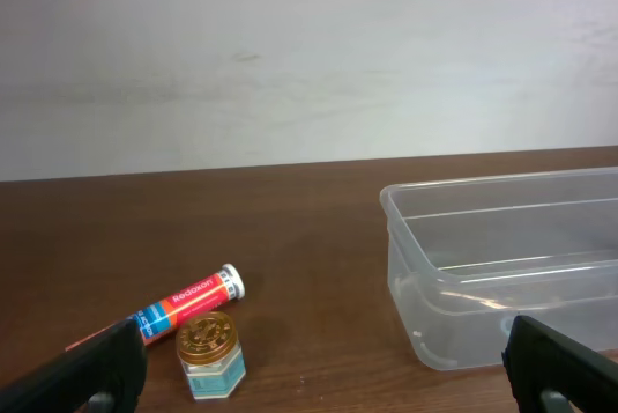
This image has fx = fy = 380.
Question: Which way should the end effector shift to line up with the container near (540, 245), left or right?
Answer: right

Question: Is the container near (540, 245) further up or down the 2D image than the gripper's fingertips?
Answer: up

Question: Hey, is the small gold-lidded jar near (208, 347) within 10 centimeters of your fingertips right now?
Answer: nope

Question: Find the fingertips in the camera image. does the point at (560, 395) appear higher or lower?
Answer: lower

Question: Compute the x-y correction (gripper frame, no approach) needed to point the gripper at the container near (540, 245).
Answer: right 8.5 inches and down 5.2 inches

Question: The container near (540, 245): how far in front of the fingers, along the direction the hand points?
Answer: approximately 10.1 inches

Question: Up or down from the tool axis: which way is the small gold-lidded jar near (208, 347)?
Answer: down

